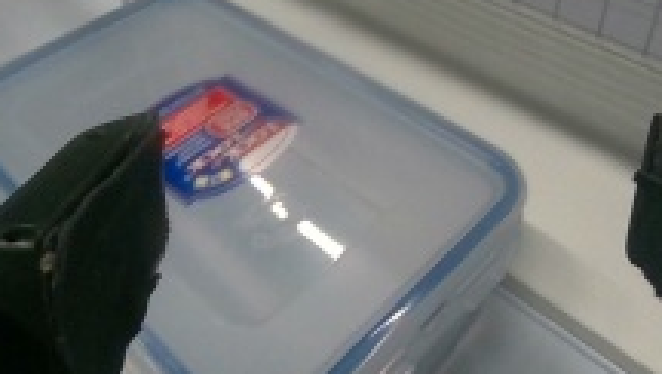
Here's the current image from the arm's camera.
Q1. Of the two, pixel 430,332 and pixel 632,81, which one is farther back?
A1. Pixel 632,81

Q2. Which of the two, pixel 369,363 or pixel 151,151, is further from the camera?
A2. Pixel 369,363

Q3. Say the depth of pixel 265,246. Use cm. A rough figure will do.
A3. 19 cm

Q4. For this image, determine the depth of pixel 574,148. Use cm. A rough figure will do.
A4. 29 cm

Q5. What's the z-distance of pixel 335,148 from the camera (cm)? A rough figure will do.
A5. 22 cm

